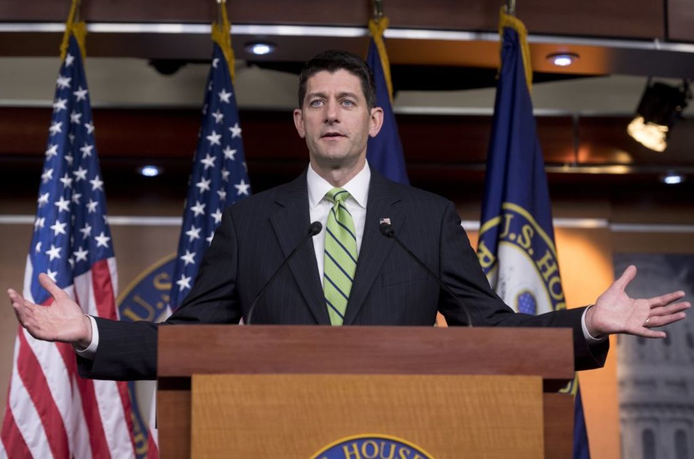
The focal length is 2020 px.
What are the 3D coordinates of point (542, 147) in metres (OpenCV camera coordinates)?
(1.04, -0.44, 10.79)

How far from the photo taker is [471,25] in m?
8.51

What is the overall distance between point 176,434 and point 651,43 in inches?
210

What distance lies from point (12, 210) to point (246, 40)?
112 inches

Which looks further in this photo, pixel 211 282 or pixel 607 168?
pixel 607 168

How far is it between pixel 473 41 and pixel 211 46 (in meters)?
1.15

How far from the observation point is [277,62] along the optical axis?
10.9m

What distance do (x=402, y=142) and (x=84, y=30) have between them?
2.76 m

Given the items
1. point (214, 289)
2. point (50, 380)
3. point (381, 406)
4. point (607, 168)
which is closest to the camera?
point (381, 406)

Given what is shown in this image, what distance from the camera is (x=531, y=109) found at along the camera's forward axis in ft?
27.6

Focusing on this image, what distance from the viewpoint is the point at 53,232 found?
8.02m

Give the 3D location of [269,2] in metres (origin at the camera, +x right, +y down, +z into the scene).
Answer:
(-0.32, -0.95, 8.42)

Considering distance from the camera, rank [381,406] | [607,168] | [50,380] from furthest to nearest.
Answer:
[607,168], [50,380], [381,406]

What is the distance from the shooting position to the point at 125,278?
10664mm

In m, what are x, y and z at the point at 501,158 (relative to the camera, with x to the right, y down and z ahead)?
(0.63, -0.29, 8.27)

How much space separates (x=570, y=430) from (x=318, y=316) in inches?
40.4

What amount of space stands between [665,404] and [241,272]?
251 inches

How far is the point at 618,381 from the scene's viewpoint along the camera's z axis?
433 inches

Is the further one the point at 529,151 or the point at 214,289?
the point at 529,151

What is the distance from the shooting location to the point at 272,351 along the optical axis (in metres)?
3.63

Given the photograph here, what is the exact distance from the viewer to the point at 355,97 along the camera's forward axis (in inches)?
205

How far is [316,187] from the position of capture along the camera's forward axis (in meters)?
5.24

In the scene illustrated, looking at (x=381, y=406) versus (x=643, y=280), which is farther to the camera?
(x=643, y=280)
